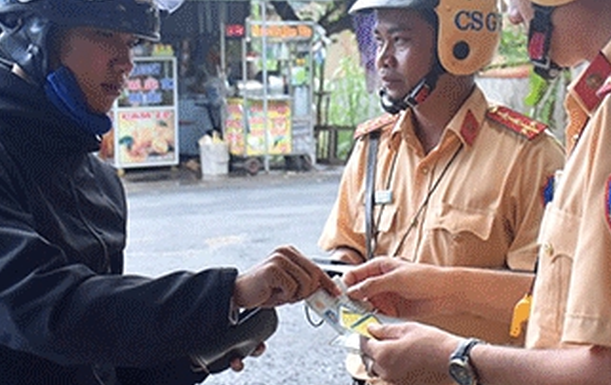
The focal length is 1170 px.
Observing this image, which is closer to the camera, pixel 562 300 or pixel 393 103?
pixel 562 300

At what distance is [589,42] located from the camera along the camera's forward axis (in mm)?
2061

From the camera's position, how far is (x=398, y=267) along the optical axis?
301 centimetres

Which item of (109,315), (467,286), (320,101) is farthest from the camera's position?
(320,101)

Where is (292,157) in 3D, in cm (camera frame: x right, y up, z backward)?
(-19, 52, -1722)

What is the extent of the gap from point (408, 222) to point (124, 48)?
1.03 meters

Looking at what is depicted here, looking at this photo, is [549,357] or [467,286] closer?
[549,357]

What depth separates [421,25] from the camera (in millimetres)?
3380

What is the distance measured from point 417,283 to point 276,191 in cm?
1160

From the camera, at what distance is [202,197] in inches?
558

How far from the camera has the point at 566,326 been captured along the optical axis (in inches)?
72.5

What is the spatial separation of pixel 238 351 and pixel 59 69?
750 millimetres

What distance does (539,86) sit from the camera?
11.3m

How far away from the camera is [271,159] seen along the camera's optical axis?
1708cm

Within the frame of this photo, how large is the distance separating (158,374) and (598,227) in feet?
4.43

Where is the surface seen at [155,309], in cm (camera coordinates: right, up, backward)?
(-29, -22, -227)

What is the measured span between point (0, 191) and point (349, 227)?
1.31 metres

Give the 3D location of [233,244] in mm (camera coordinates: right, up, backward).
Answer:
(-643, -467, -10589)

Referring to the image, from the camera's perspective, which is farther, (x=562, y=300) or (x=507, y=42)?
(x=507, y=42)

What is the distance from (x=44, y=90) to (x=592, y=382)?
53.3 inches

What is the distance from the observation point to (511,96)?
16709 mm

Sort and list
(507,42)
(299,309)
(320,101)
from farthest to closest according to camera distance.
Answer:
(320,101) → (507,42) → (299,309)

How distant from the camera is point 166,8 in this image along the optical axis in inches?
110
